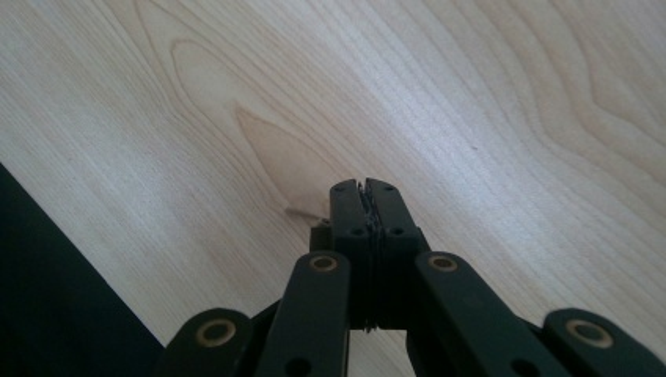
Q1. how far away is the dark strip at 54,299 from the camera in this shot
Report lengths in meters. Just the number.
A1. 0.163

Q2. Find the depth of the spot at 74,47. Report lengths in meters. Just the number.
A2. 0.156

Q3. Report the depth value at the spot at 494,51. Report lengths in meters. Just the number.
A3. 0.150

